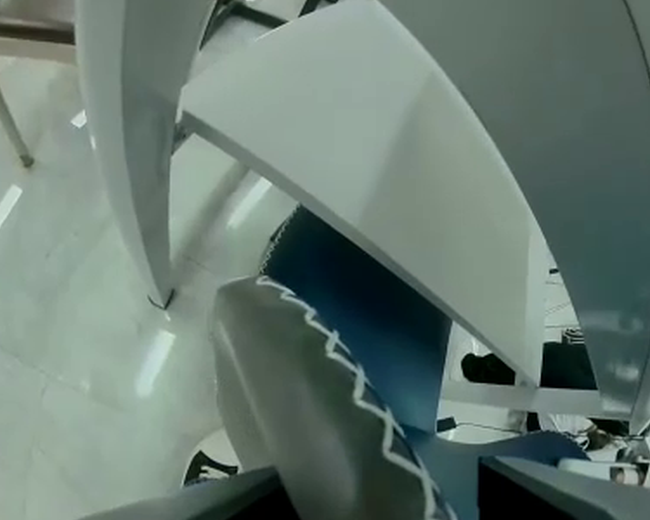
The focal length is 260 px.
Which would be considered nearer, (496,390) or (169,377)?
(496,390)

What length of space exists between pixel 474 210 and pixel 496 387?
0.403 m

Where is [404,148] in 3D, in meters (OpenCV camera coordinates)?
(0.081, -0.126, 0.283)

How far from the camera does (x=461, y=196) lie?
0.328 meters

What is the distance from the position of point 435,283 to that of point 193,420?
0.656 metres

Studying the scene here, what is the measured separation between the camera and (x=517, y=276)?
0.386m

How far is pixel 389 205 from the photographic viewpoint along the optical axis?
0.245m

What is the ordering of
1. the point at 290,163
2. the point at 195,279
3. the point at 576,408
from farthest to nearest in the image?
the point at 195,279, the point at 576,408, the point at 290,163

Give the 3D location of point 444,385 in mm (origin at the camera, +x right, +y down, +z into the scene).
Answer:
(299, 313, 561)

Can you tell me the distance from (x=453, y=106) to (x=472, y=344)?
1180mm

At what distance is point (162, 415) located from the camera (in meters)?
0.540

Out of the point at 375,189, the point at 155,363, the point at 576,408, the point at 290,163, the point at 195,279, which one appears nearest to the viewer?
the point at 290,163

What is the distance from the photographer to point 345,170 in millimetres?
228

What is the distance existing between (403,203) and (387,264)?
0.216 ft

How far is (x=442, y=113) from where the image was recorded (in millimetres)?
363

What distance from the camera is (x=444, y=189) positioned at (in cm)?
30.6

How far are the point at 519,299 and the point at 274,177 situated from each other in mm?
424

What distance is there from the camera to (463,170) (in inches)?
13.79

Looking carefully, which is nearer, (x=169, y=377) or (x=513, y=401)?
(x=513, y=401)

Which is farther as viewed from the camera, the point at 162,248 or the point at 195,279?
the point at 195,279

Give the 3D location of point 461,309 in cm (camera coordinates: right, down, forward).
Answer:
(15.6, 5.2, 27.0)

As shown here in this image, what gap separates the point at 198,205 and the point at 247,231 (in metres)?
0.150

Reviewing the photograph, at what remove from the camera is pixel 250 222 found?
796 millimetres
